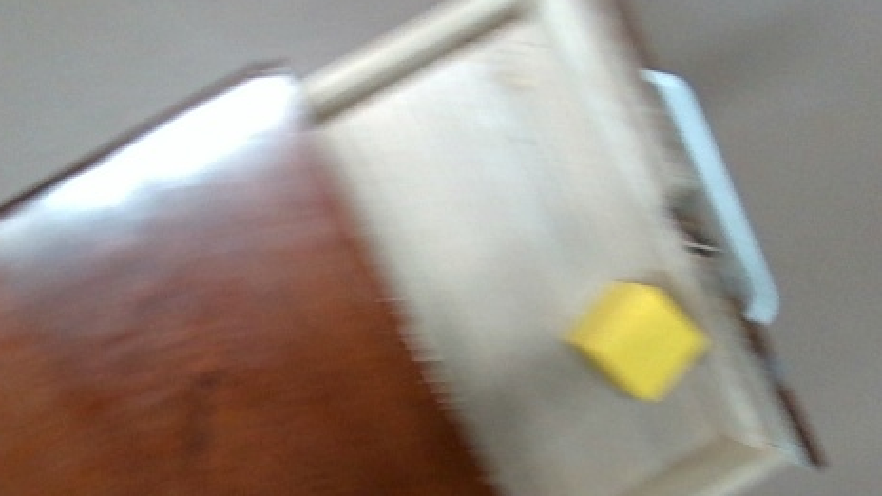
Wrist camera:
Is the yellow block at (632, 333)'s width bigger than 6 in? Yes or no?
No.

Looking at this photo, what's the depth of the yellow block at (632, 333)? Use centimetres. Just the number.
43

